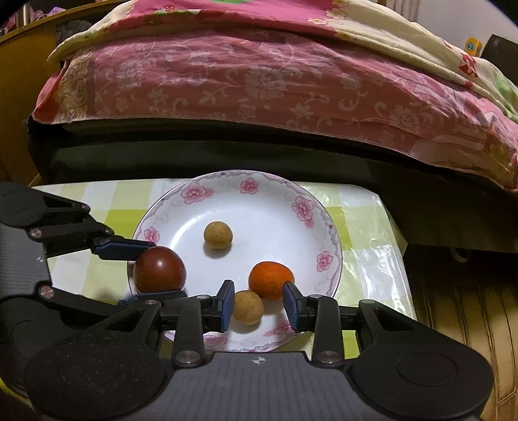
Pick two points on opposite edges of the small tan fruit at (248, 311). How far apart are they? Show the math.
Real size ≈ 2.6 cm
Edges: (247, 325), (250, 290)
Size in pixels = √((250 − 247)² + (325 − 290)²) = 35 px
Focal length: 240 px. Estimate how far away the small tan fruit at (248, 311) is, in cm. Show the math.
Depth = focal length × real size / size in pixels = 240 × 2.6 / 35 = 17.8 cm
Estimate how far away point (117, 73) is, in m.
0.214
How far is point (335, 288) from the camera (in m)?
0.171
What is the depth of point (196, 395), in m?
0.040
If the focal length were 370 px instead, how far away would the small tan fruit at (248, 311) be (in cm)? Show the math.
Depth = focal length × real size / size in pixels = 370 × 2.6 / 35 = 27.5 cm
